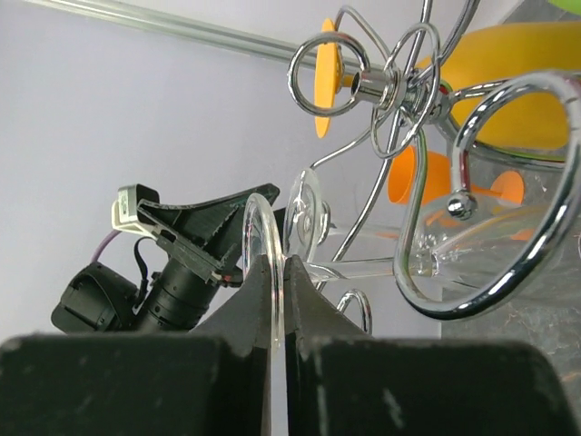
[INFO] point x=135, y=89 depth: 29.8 inches.
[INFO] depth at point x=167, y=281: 14.4 inches.
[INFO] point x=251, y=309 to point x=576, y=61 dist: 10.3 inches.
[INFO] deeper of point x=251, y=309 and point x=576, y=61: Point x=576, y=61.
